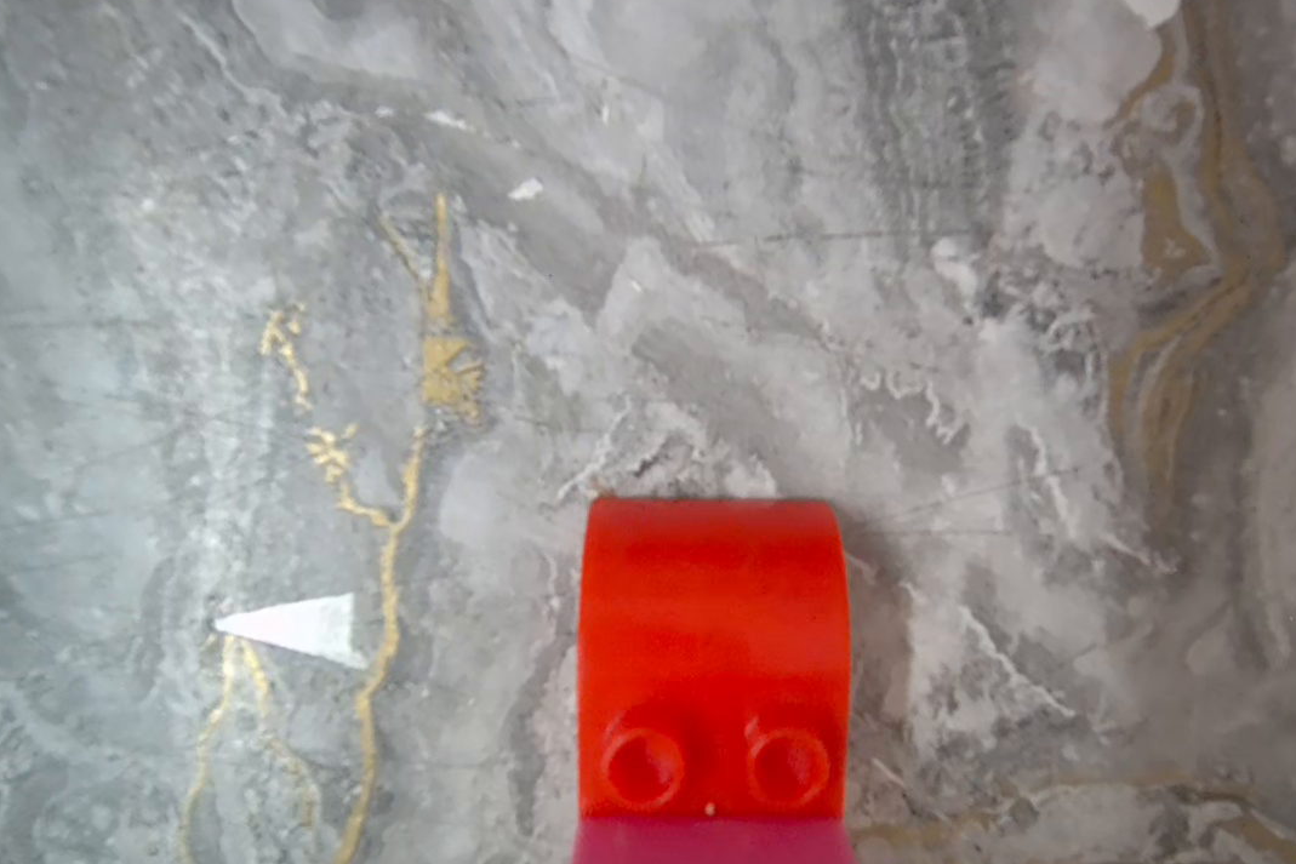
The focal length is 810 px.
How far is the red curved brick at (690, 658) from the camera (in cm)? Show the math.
Real span ≈ 3.0 cm
Opposite edges: (578, 658), (850, 660)
Apparent span = sqrt((850 - 578)^2 + (660 - 658)^2) = 272 px
Distance = focal length * real span / apparent span = 810 * 3.0 / 272 = 8.9 cm
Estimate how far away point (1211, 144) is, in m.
0.104
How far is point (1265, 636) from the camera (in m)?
0.117
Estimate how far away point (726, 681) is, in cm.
9.0
